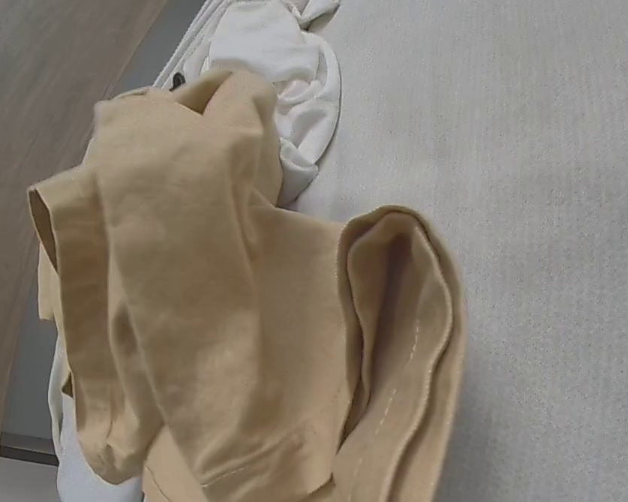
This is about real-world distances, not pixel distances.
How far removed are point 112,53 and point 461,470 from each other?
3.365ft

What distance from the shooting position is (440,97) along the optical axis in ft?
0.521

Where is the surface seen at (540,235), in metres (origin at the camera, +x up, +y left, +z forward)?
(0.006, -0.065, 0.101)

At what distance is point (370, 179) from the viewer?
0.572 feet

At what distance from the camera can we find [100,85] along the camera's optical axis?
31.60 inches

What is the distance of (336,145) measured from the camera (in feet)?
0.682

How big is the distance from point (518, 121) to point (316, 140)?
0.114 meters

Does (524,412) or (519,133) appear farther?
(519,133)

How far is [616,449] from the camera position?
2.48 inches

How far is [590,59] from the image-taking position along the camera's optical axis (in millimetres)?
108

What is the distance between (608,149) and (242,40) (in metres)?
0.234

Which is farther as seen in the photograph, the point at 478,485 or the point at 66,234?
the point at 66,234

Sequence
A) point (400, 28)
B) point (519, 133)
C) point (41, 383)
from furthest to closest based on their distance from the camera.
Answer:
1. point (41, 383)
2. point (400, 28)
3. point (519, 133)

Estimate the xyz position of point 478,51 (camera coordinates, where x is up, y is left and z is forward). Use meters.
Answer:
(0.088, -0.067, 0.152)

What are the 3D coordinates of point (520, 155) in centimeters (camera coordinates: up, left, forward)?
(3.4, -6.6, 11.7)

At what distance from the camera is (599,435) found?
0.067 m

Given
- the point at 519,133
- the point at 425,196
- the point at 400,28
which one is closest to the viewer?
the point at 519,133

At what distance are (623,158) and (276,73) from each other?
0.196 meters

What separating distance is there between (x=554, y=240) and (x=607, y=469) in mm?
63

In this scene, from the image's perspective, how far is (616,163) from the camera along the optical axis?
0.297 ft

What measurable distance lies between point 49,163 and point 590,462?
92.4 centimetres

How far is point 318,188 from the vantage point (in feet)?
0.673
